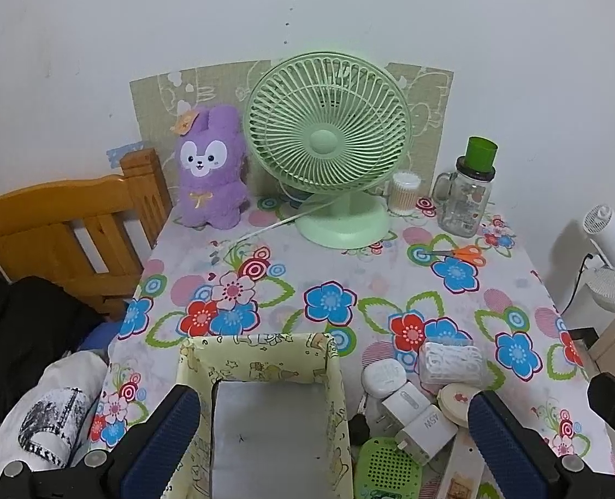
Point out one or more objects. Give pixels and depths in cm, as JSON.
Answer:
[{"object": "cream round case", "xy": [457, 395], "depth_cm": 33.7}, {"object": "flat white strip", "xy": [460, 480], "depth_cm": 26.0}, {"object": "purple plush", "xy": [212, 168], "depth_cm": 55.9}, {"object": "green round speaker", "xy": [386, 474], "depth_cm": 28.9}, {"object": "white plug adapter", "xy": [419, 422], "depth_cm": 30.8}, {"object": "pale yellow fabric bin", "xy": [270, 355], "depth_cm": 33.6}]

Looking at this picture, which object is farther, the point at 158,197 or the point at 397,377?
the point at 158,197

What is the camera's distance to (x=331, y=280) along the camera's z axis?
0.52 meters

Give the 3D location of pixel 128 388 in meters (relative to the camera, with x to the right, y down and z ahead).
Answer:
(-0.245, 0.176, 0.377)

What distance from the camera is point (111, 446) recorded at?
0.31 meters

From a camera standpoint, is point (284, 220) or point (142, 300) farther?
point (284, 220)

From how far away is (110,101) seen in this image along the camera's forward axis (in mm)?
537

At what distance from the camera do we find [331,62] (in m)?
0.35

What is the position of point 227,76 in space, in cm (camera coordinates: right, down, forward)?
(-14.6, -31.4, 53.5)

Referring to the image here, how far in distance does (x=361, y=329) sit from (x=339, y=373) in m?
0.16

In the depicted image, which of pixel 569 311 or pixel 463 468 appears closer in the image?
pixel 463 468

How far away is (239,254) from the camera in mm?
568

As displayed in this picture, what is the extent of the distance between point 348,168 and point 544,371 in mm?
399

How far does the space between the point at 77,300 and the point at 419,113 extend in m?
1.01

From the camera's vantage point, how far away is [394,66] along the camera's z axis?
52.5 centimetres

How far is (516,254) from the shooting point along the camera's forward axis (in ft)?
1.82

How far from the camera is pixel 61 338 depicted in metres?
0.68

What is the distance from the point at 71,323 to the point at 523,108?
1213 mm
